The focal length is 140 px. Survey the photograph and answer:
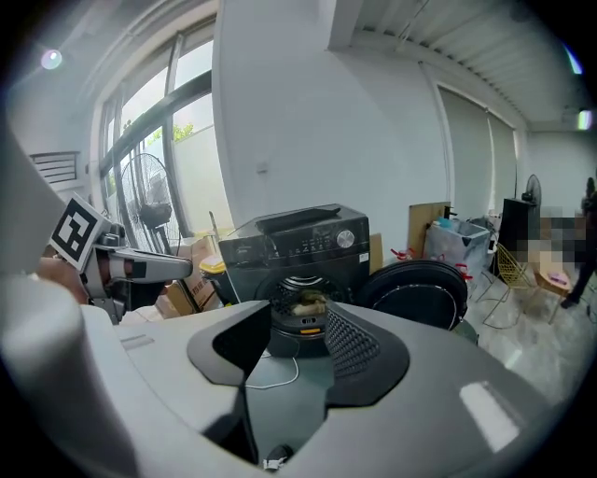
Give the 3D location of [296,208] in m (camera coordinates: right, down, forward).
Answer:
(-0.026, -0.223, 1.171)

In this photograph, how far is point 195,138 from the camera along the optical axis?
4.125 feet

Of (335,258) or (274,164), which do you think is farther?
(274,164)

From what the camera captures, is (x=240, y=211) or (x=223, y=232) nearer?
(x=240, y=211)

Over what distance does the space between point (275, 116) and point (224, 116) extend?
471mm

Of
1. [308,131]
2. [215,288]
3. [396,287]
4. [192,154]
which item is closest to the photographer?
[396,287]

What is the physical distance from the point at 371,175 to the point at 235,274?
3.968 ft

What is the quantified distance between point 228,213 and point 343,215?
1375 mm

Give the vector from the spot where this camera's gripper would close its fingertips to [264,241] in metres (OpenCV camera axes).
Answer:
(-0.115, -0.031, 0.378)

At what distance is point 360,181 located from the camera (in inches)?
42.49

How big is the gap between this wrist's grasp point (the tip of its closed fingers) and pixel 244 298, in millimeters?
580

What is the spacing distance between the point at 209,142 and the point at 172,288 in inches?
60.37

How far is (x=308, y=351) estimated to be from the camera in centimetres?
69.9

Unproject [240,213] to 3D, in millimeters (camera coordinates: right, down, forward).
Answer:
(-526, -195, 1193)

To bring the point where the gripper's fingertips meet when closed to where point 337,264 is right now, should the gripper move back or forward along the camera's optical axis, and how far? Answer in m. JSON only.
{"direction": "forward", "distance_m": 0.401}

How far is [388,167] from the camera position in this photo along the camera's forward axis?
3.368 feet

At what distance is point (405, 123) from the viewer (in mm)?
885

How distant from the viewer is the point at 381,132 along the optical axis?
36.84 inches

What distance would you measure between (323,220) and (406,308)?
0.46 metres

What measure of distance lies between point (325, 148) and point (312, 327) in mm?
1229

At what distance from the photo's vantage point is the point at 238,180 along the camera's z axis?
3.647ft

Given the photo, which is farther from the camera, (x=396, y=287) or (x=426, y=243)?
(x=426, y=243)

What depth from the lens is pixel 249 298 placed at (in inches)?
22.79

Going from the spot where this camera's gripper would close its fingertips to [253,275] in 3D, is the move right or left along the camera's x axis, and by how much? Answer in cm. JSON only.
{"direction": "left", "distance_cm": 17.6}

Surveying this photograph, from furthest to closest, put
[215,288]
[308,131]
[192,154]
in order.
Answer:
1. [192,154]
2. [215,288]
3. [308,131]

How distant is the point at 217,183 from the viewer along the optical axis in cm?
139.4

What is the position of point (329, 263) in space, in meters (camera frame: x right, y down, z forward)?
(0.112, 0.105, 0.504)
